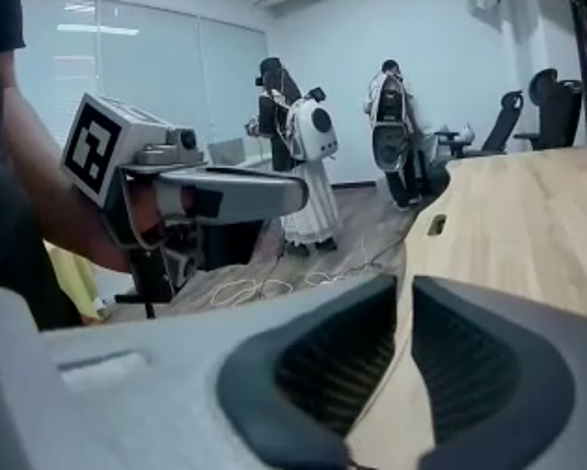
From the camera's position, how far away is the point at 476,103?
2.38 meters

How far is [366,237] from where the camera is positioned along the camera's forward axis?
2487 millimetres

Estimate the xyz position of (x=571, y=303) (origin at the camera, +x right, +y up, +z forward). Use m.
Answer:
(0.353, -0.129, 0.274)

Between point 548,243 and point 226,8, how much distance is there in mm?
3881

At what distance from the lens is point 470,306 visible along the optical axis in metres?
0.08

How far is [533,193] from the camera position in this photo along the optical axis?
1.892 ft

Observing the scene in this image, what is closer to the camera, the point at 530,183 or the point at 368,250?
the point at 530,183

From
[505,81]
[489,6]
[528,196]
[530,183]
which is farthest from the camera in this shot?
[505,81]

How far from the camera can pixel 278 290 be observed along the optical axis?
83.16 inches

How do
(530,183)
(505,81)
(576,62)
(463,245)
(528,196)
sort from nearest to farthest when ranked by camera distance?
(463,245) → (528,196) → (530,183) → (576,62) → (505,81)

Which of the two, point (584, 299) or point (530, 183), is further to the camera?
point (530, 183)

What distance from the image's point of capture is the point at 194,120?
115.11 inches

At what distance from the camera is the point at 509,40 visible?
168.3 cm

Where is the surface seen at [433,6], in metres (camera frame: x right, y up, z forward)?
(1.415, 2.539, 2.170)

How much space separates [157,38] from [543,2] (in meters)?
3.48

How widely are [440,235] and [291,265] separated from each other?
185.7 centimetres

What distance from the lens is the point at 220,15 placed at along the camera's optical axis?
110.43 inches

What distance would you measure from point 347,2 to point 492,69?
208.5 cm

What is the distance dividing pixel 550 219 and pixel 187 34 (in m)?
3.42

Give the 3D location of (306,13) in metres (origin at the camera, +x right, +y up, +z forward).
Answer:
(-0.046, 2.904, 3.115)

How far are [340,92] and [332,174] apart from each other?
1.16 m

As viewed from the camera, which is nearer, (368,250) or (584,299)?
(584,299)

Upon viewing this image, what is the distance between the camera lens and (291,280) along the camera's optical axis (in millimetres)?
2173
